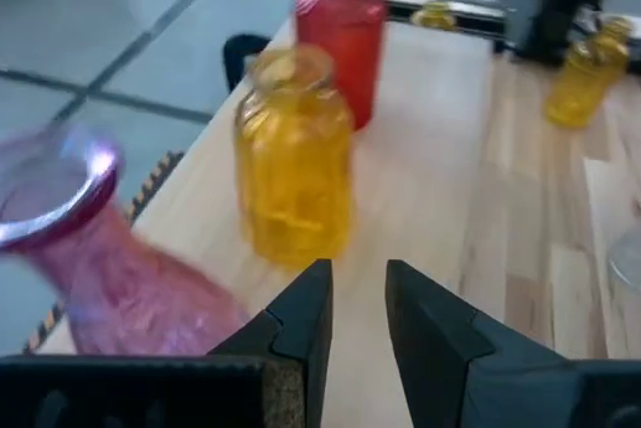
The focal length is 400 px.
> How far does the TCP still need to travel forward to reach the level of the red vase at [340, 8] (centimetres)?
roughly 16 centimetres
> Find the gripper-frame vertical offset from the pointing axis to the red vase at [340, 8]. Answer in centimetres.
up by 9 centimetres
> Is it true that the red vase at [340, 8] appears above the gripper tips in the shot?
yes
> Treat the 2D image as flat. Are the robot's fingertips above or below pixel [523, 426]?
above
